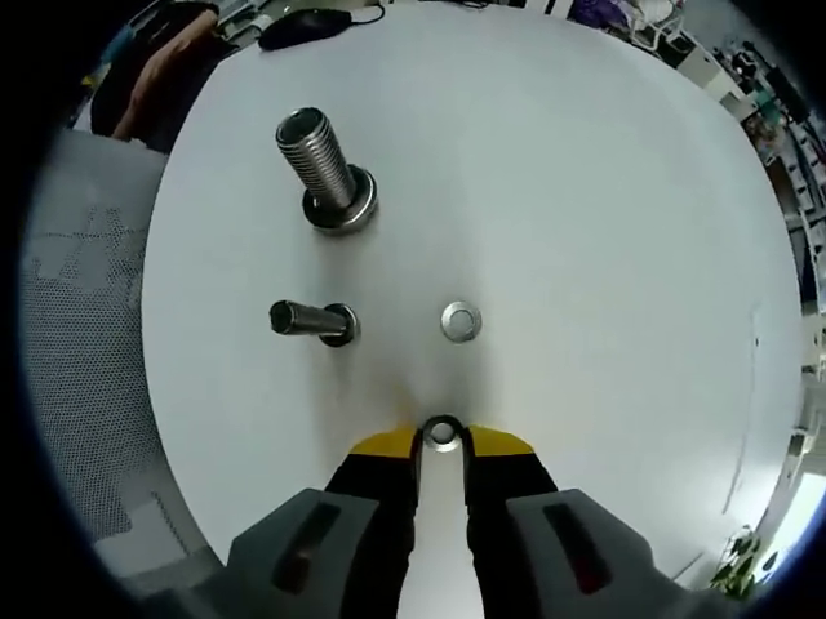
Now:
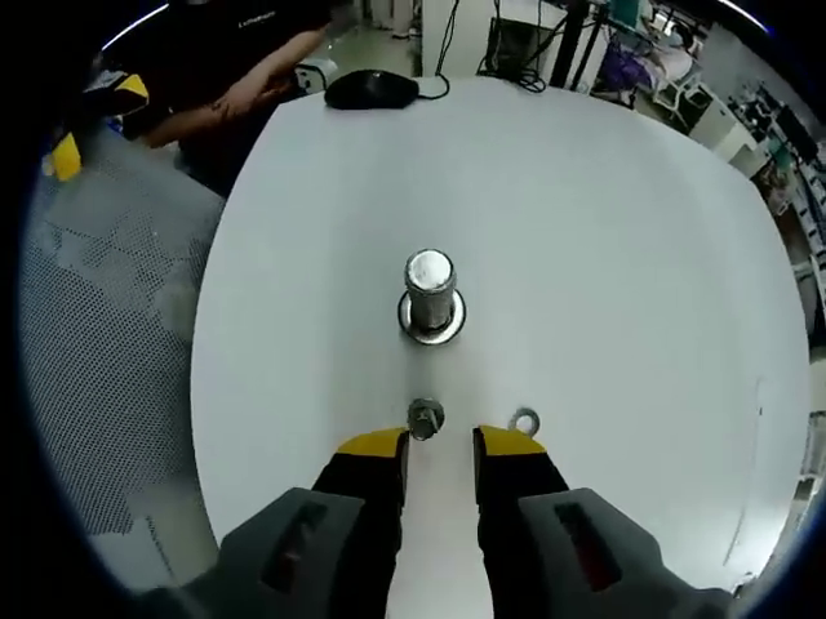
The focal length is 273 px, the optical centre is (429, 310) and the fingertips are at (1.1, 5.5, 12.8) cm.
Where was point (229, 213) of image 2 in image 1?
[169, 168]
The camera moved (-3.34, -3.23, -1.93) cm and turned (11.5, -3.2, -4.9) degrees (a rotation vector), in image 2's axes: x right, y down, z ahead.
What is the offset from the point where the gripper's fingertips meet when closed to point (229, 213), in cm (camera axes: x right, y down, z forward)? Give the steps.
In image 1: (169, 168)
Lens distortion: too large to triangulate
Estimated depth ≈ 19.6 cm
Right of the camera ≈ -19.1 cm
Down from the camera ≈ -9.2 cm
From the fingertips = (right, down, depth) − fingertips = (-19.1, -9.2, 19.6) − (1.1, 5.5, 12.8) = (-20.2, -14.7, 6.8) cm
Would closing now pinch that exact spot? no
